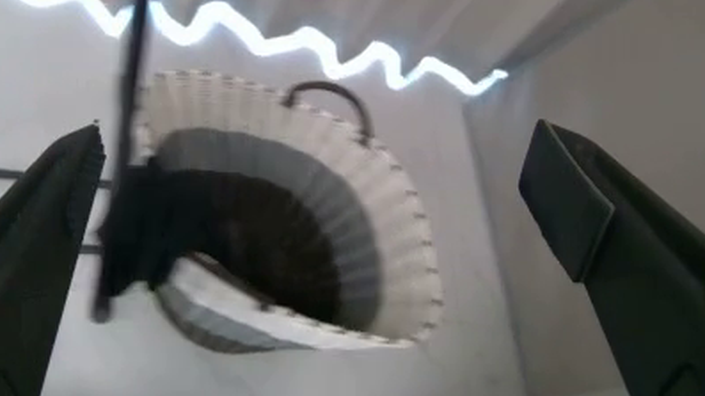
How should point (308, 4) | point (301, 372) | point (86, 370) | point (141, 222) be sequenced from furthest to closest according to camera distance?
point (308, 4) > point (301, 372) > point (86, 370) > point (141, 222)

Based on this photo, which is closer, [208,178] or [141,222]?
[141,222]

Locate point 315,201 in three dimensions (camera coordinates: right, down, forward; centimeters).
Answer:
(-7.6, 0.6, 111.1)

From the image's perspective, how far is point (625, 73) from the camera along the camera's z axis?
1.296 metres

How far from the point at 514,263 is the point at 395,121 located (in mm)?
460

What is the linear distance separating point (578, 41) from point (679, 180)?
0.421 m

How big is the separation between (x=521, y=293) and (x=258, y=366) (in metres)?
0.661

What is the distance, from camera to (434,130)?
159.2 centimetres

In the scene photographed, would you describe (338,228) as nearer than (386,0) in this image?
Yes

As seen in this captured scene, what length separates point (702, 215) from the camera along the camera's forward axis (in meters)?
1.129

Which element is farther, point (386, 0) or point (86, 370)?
point (386, 0)

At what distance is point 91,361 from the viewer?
103.9cm

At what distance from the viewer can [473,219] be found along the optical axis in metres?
1.536

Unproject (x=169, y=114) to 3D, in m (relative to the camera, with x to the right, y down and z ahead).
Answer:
(-0.295, -0.134, 0.889)

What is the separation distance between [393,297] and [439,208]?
586mm

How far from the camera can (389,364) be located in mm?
1295

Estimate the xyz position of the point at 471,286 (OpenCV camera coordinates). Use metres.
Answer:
(0.278, 0.211, 1.457)

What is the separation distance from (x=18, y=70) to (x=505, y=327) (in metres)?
1.275

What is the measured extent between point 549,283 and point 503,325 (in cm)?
15.6

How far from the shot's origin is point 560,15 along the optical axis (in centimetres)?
145.2

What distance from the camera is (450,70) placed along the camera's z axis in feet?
5.466

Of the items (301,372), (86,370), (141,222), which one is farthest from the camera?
(301,372)

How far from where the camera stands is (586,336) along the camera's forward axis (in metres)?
1.305
